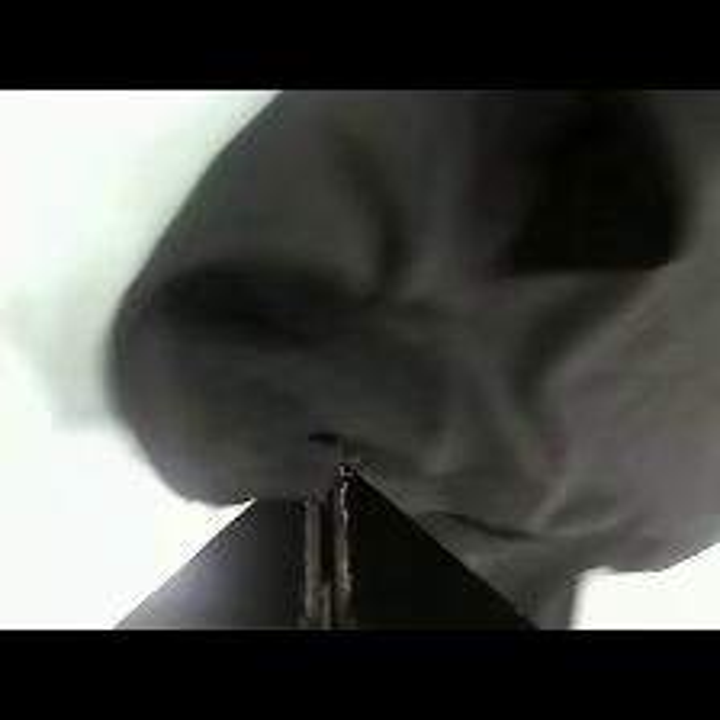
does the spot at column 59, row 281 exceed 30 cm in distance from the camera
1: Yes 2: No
2
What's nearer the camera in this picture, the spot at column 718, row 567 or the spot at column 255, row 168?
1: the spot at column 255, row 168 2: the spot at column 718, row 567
1
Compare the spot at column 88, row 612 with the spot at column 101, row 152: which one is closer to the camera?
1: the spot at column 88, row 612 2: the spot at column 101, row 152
2
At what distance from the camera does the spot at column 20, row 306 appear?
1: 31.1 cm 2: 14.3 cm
2
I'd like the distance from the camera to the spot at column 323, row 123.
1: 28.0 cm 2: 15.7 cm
2
